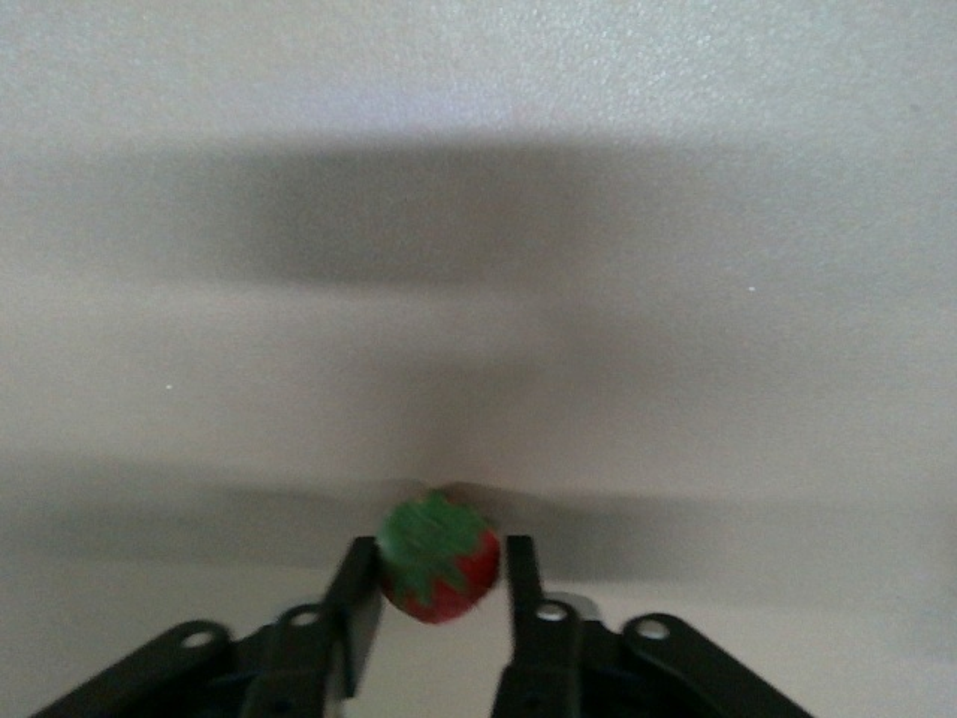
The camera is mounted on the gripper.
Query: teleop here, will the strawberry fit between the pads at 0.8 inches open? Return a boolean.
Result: False
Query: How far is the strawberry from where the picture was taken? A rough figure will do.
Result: About 5 inches
